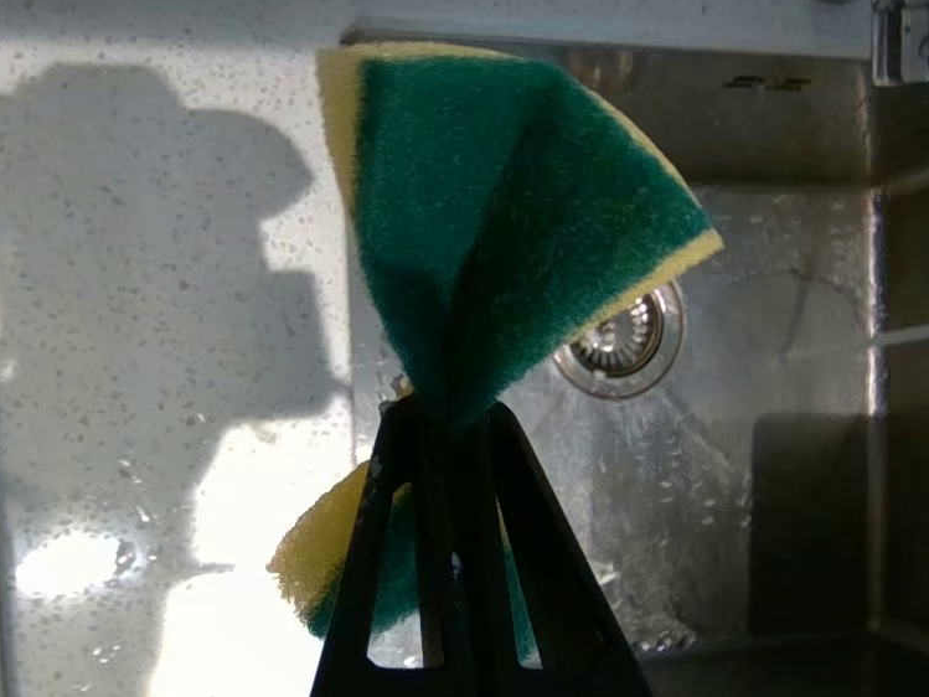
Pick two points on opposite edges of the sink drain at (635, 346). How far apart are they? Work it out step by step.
Physical size ≈ 9.8 cm
Edge pixels: (577, 385), (682, 317)
Size in pixels = √((682 - 577)² + (385 - 317)²) = 125 px
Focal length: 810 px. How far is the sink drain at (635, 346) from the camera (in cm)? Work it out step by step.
Depth = focal length × physical size / size in pixels = 810 × 9.8 / 125 = 63.5 cm
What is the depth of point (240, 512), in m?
0.35
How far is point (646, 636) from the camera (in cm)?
61.9
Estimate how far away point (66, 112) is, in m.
0.32
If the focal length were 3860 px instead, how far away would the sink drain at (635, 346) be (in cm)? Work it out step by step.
Depth = focal length × physical size / size in pixels = 3860 × 9.8 / 125 = 302.6 cm
